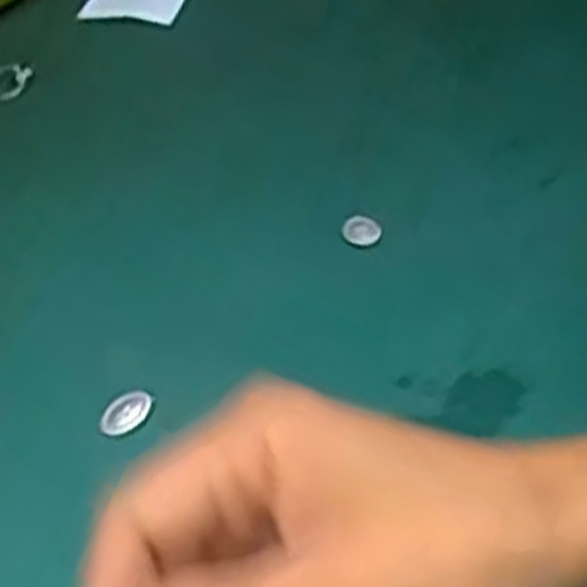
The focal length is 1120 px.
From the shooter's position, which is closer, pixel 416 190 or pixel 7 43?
pixel 416 190

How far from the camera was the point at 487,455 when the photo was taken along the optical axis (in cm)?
25.2

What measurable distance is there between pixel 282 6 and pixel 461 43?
0.345 ft

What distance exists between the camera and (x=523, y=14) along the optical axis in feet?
2.18

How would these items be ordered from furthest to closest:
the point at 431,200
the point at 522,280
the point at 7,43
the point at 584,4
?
the point at 584,4
the point at 7,43
the point at 431,200
the point at 522,280

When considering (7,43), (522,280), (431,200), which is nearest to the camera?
(522,280)

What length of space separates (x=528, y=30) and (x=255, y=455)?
48.1 centimetres

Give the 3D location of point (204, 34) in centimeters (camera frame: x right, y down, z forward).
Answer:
(-4.8, -14.3, 62.4)

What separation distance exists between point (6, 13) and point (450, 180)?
28.7cm

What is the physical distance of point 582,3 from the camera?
27.75 inches

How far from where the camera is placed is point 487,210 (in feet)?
1.55

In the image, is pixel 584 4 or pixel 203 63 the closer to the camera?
pixel 203 63

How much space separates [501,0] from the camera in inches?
26.08

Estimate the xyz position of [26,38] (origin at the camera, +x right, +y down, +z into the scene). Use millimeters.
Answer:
(-143, -137, 615)

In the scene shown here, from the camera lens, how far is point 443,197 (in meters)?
0.49

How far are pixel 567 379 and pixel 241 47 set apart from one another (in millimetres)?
297

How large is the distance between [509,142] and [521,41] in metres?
0.14

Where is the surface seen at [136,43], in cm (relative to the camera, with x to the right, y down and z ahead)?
(-8.5, -13.7, 62.3)

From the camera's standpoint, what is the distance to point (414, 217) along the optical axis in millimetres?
492

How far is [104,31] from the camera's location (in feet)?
2.06

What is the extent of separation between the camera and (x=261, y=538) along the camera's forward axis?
24.1 cm

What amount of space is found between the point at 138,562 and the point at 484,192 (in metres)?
0.29
